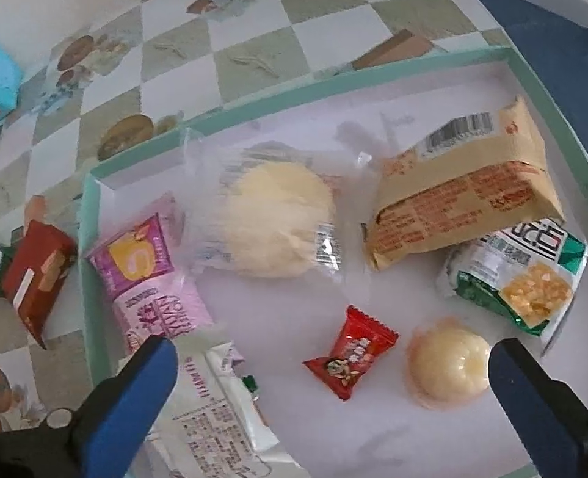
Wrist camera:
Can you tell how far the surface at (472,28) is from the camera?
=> 22.6cm.
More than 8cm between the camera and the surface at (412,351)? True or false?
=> True.
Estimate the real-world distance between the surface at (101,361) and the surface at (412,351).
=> 17.0cm.
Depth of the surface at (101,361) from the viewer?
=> 18.7cm.
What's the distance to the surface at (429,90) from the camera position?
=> 21.4cm.
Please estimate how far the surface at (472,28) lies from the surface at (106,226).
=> 29.5cm.
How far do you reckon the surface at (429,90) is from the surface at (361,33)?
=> 7.4cm.
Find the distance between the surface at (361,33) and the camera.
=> 24.3cm.
